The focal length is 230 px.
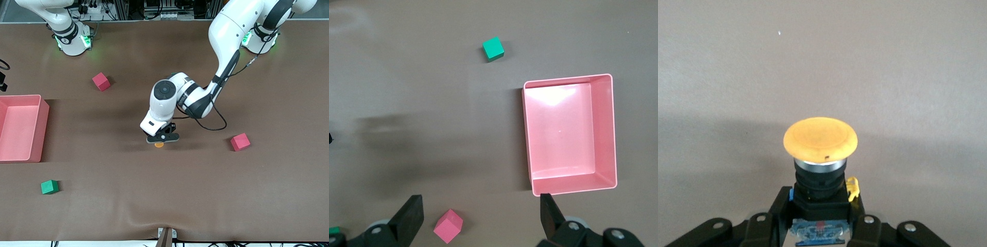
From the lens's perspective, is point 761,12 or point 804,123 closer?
point 804,123

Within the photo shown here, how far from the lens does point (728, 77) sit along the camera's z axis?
0.760ft

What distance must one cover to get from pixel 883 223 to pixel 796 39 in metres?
0.187

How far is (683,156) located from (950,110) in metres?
0.281

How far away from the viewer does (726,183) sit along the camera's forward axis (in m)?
0.236

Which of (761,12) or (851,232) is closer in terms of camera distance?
(851,232)

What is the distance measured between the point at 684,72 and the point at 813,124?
0.557 feet

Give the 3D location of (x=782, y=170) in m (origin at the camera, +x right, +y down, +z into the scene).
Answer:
(-0.041, 0.047, 0.239)

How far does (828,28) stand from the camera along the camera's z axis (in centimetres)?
23.5

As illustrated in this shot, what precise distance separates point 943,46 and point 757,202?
25.6 centimetres

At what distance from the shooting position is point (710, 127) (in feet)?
0.764

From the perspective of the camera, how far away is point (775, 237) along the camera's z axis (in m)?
0.117

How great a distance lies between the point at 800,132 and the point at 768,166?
129 mm

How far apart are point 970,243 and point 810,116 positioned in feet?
0.767

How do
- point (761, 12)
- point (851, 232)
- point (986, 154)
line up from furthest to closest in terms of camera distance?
point (986, 154) → point (761, 12) → point (851, 232)

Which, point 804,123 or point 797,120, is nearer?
point 804,123

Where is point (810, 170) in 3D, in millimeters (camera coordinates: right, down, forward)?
(-6, 24, 119)

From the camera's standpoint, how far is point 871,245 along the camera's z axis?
9.0cm

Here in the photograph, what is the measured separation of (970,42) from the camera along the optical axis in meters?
0.245

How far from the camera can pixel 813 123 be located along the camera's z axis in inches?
5.12

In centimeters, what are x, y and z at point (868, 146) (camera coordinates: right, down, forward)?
(5.0, 2.4, 24.4)

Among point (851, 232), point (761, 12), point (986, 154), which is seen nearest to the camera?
point (851, 232)

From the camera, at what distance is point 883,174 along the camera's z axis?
0.246m
